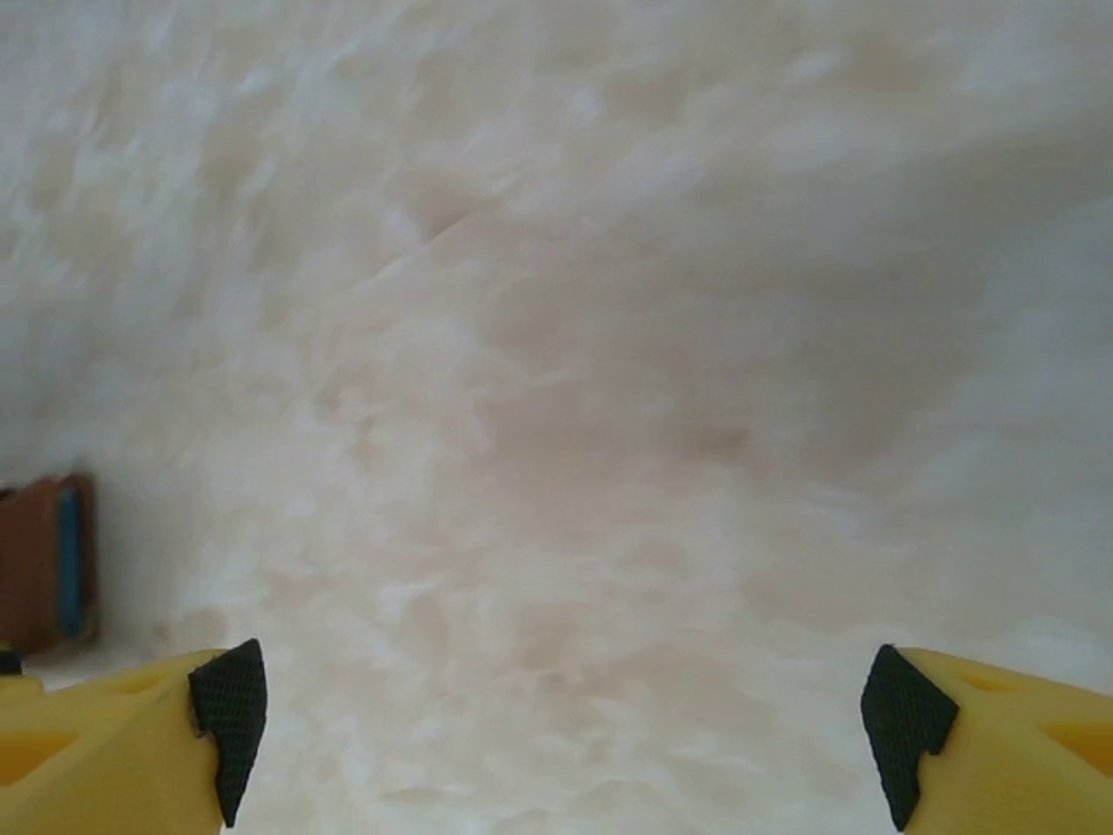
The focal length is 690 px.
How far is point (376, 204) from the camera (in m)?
0.282
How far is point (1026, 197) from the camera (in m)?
0.193
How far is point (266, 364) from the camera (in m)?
0.284
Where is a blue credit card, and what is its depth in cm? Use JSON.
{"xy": [72, 561], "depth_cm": 28.3}
